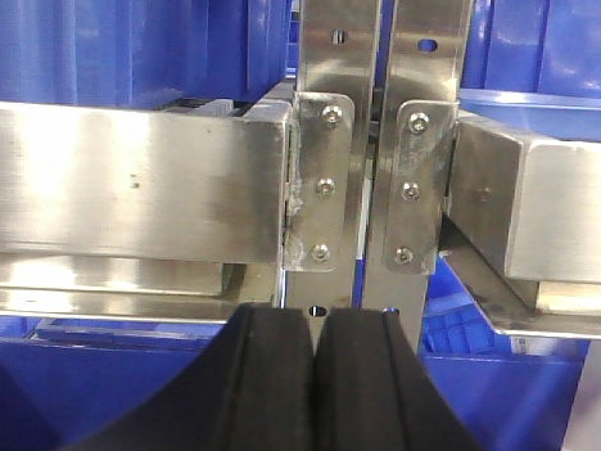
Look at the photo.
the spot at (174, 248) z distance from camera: 27.2 cm.
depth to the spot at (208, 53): 72.5 cm.
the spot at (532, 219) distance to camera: 27.3 cm.
